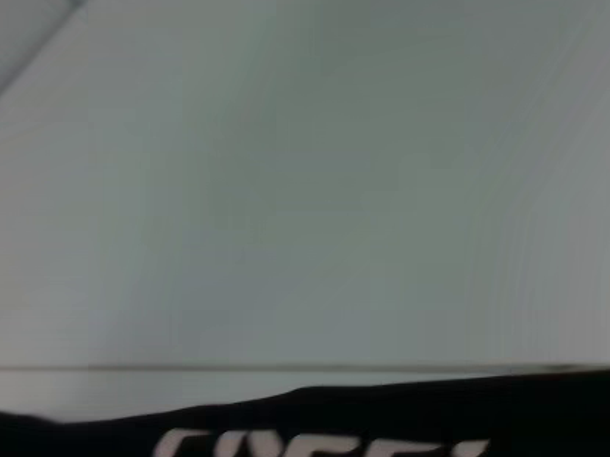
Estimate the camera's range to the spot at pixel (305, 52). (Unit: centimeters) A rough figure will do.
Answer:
73 cm.
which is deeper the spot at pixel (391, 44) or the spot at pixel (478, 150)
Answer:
The spot at pixel (391, 44).
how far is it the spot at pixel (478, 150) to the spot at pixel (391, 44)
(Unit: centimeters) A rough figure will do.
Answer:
18 cm.
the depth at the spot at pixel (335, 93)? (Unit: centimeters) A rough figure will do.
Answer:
66 cm.
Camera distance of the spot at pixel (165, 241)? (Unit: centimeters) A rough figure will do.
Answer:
62 cm.
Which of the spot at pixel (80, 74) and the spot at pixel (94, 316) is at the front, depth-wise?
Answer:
The spot at pixel (94, 316).
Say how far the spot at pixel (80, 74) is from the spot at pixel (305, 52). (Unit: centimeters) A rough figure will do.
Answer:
33 cm.
